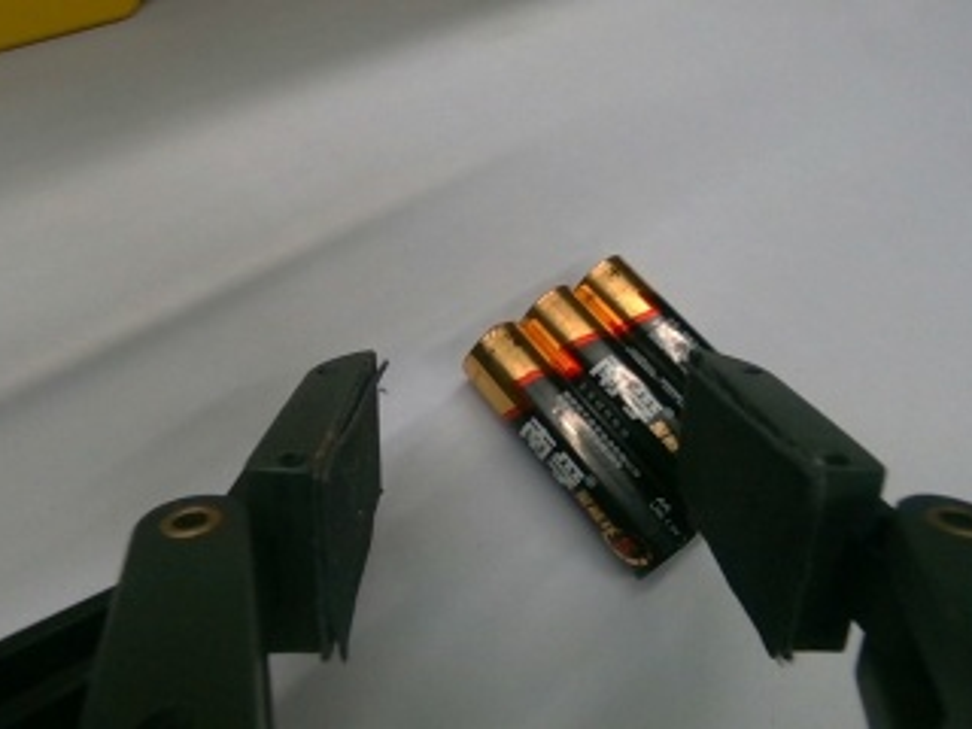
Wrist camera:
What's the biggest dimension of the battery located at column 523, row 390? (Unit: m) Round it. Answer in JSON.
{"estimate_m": 0.05}
